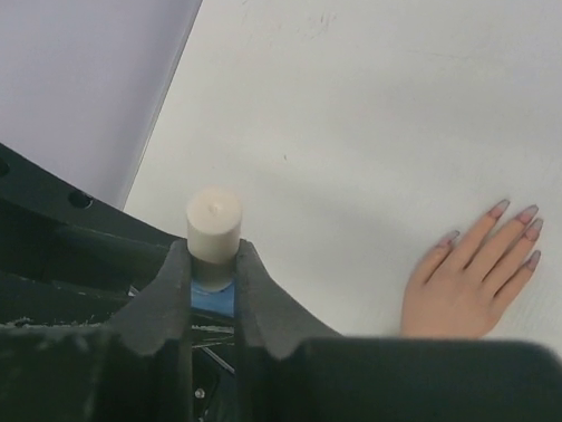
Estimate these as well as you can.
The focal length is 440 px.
lens-to-tall cream-white cylindrical cap located at [214, 212] distance:
117 mm
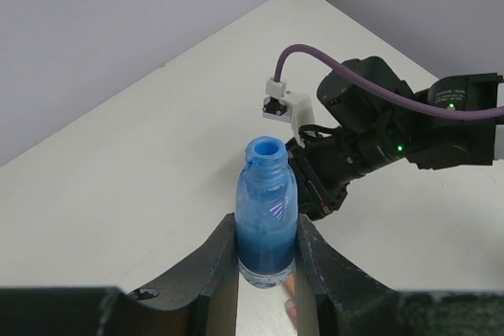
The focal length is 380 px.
lens-to-small blue bottle located at [266, 194] distance:
106 mm
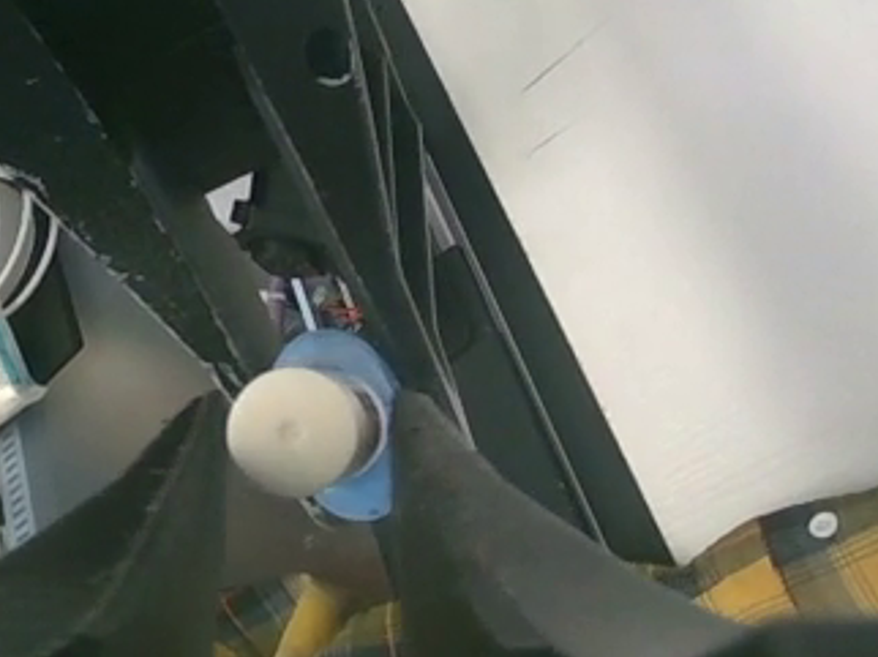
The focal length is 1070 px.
lens-to-white cap located at [304, 426] distance:
120 mm
